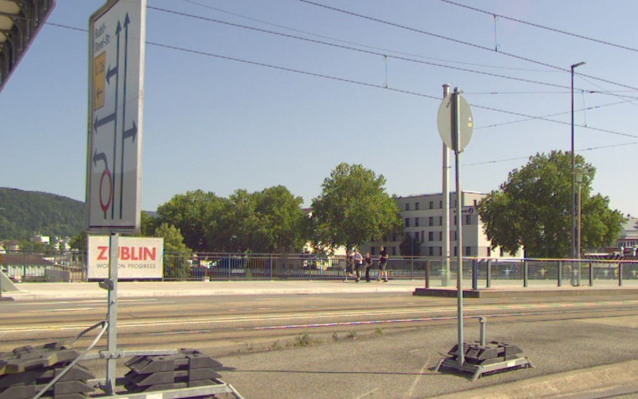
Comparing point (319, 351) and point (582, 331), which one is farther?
point (582, 331)

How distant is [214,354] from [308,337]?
1.60 m

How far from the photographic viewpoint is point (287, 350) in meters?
7.70

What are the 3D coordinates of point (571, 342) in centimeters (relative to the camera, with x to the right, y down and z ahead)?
(346, 191, 882)

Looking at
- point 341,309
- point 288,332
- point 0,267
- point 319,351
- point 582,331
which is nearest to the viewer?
point 319,351

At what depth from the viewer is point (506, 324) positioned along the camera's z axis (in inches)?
422

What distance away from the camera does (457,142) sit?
23.2ft

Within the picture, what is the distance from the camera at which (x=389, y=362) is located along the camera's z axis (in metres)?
7.18

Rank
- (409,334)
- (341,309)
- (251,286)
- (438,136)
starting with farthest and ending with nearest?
(251,286) > (341,309) > (409,334) > (438,136)

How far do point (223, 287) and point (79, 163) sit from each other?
18.5 metres

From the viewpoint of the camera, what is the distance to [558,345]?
864 centimetres

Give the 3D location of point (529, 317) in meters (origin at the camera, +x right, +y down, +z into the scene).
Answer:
(3.83, 2.10, 11.70)

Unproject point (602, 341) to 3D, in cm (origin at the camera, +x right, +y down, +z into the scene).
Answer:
(399, 194, 908)

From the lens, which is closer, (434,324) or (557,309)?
(434,324)

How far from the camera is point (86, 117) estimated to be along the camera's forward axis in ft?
19.4

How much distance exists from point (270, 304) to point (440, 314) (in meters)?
3.61

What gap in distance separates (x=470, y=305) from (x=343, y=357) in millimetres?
7392

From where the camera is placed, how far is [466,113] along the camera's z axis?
7.34m

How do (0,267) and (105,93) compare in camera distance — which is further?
(0,267)

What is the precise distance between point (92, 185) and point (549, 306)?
11.7 meters

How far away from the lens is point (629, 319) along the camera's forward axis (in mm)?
12058

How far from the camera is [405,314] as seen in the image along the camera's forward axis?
12.1 metres

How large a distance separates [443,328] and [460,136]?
380 centimetres
